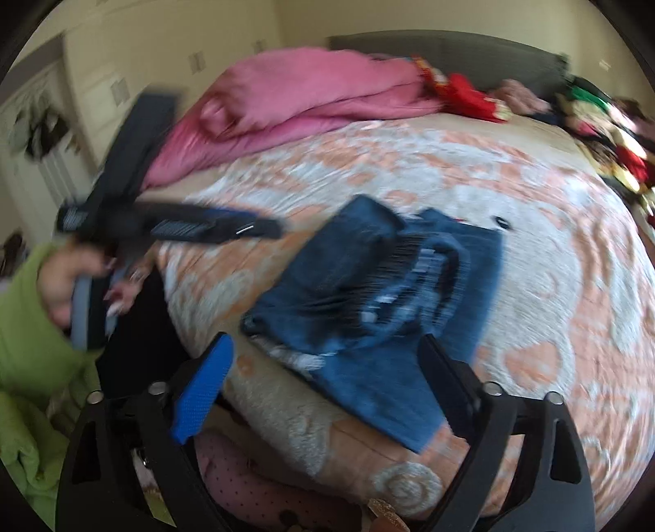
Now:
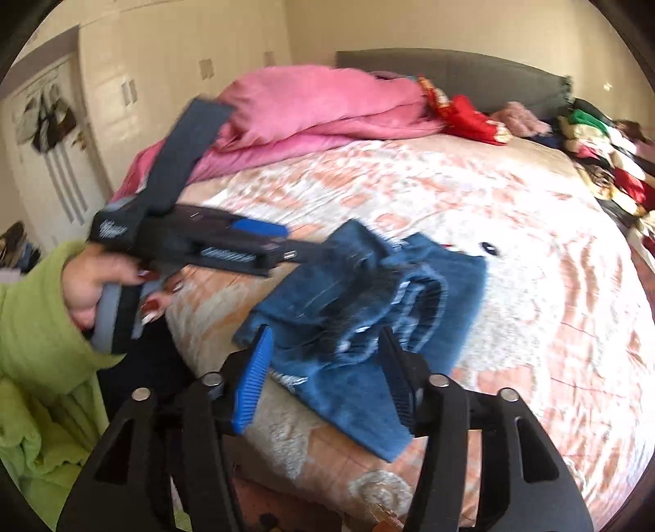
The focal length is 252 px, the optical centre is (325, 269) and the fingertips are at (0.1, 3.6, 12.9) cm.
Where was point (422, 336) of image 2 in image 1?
[446, 310]
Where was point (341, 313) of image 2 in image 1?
[358, 287]
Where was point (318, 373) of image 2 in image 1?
[336, 357]
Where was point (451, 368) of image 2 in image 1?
[476, 347]
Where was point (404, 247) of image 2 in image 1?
[417, 221]
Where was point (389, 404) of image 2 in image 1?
[415, 389]
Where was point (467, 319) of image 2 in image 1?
[487, 294]
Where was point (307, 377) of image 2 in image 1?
[324, 362]
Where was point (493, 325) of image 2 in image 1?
[513, 300]
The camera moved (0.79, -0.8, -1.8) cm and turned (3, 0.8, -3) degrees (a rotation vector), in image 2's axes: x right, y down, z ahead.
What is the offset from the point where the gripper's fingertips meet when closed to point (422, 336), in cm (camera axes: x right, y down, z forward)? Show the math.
Same point in image 1: (446, 310)
Lens distortion: too large to triangulate
Estimated depth: about 20.3 cm
Right of the camera: about 8.5 cm
Down from the camera: about 5.8 cm
Offset = (right, down, depth) - fingertips = (8.5, 5.8, 20.3) - (0.1, 3.6, 12.9) = (8.4, 2.2, 7.4) cm
Would the fingertips close on that exact spot? no
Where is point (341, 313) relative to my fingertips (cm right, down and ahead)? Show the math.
Same point in image 1: (358, 287)
Lens distortion: small
Corrected for the turn = (358, 287) rotated by (-3, -0.8, 3) degrees = (353, 302)
Shift in x = 353 - 341 = 12 px
Pixels from centre = 353 - 325 = 28 px
Depth = (focal length * move right - pixels from centre * move ahead) / shift = (252 * 0.79 - 28 * (-1.8)) / 12 = (199.08 - (-50.4)) / 12 = 249.48 / 12 = 20.8 cm
Right of the camera = (x - centre x) * depth / focal length = (341 - 325) * 20.8 / 252 = 1.3 cm
Down from the camera = (y - centre y) * depth / focal length = (313 - 269) * 20.8 / 252 = 3.6 cm
Offset = (right, down, depth) - fingertips = (1.3, 3.6, 20.8) - (0.1, 3.6, 12.9) = (1.2, 0.0, 7.9) cm
Would the fingertips close on that exact spot? no
